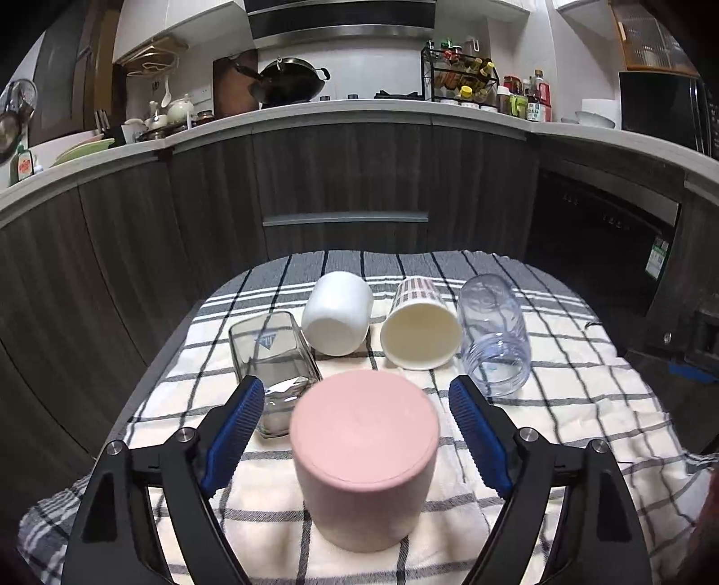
Between the pink cup @ [364, 454] and the checked cloth, the lens is nearest to the pink cup.
From the image, the width of the white cup @ [336, 312] is estimated at 6 cm.
Looking through the camera, the white cup @ [336, 312] is about 24 cm away.
Between the cream paper cup @ [420, 329] and the counter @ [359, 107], the one that comes first in depth is the cream paper cup.
